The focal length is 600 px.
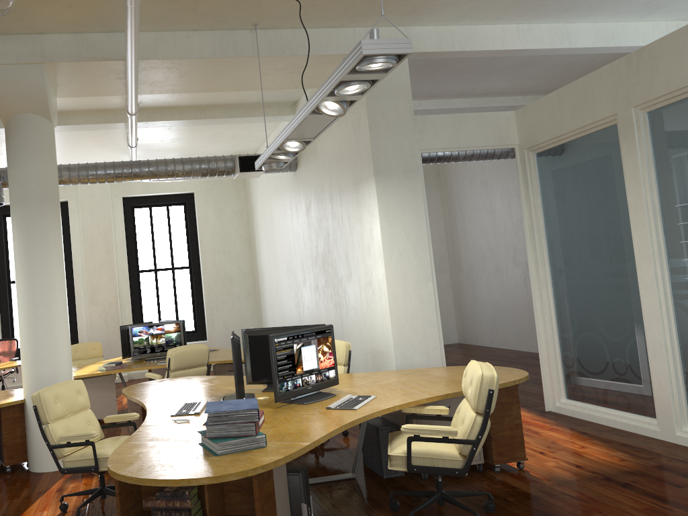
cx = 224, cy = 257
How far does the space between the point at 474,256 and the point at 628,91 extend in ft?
26.3

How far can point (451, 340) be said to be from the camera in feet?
45.5

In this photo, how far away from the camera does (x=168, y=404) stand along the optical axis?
5085 mm

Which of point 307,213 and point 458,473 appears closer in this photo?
point 458,473

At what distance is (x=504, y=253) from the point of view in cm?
1190

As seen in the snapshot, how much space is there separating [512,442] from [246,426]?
2.64 meters

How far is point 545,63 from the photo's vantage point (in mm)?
8366

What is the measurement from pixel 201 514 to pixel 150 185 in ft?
33.7

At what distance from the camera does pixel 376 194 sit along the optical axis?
6.50 metres

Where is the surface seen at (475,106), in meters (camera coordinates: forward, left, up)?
(9.73, -4.09, 2.47)

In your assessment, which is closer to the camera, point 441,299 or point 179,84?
point 179,84

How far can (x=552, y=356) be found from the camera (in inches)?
259

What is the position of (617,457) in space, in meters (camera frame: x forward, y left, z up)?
(4.88, -3.22, -1.64)

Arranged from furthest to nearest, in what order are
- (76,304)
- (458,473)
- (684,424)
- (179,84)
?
(76,304) → (179,84) → (684,424) → (458,473)

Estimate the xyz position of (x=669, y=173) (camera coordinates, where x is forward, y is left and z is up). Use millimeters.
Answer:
(5052, -3769, 721)

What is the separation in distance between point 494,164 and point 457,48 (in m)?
5.94

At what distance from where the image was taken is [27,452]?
20.3 feet

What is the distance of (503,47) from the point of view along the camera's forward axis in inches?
271

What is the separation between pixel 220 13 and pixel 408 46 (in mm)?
3109

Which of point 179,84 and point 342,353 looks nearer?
point 342,353

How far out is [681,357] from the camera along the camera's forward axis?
5080 mm

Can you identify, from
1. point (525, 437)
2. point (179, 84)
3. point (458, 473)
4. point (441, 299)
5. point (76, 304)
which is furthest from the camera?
point (441, 299)

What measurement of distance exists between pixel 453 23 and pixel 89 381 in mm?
6402
